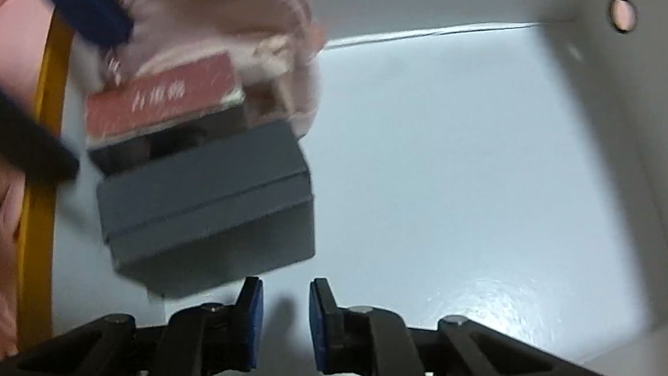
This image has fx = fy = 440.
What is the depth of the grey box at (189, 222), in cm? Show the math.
Physical size ~ 7.1 cm
Endpoints: (109, 248), (310, 184)
Size in pixels = sqrt((310 - 109)**2 + (248 - 184)**2) = 211 px
Distance from the camera = focal length * physical size / size in pixels = 440 * 7.1 / 211 = 14.8 cm
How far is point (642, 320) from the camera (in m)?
0.177
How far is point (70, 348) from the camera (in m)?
0.074
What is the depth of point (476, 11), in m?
0.247
